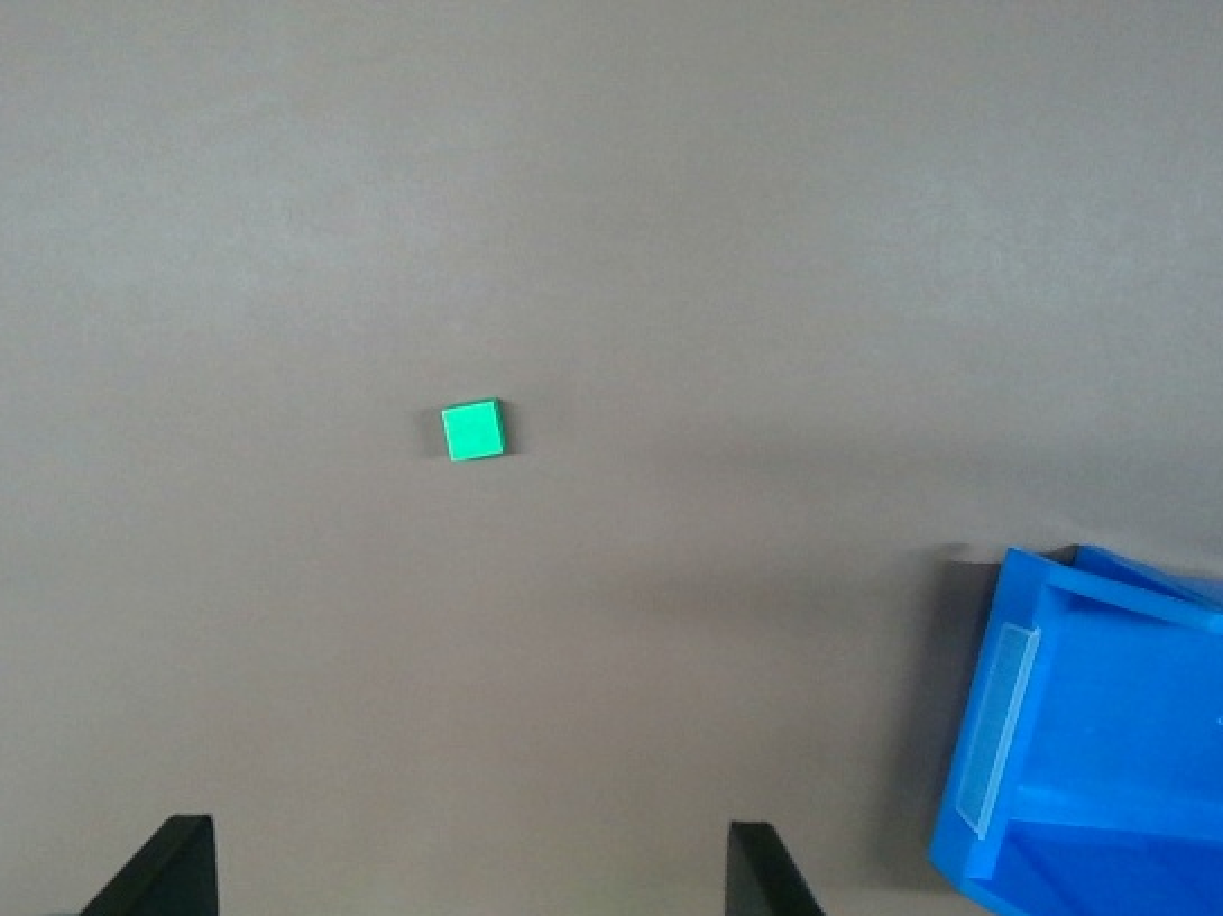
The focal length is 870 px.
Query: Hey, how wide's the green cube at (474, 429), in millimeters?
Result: Around 41 millimeters, I'd say.
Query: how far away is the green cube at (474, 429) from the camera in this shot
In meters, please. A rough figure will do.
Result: The green cube at (474, 429) sits about 0.58 meters away.
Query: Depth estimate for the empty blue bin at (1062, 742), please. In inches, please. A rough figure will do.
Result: The empty blue bin at (1062, 742) sits about 26 inches away.
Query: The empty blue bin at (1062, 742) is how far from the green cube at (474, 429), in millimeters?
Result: About 501 millimeters apart.
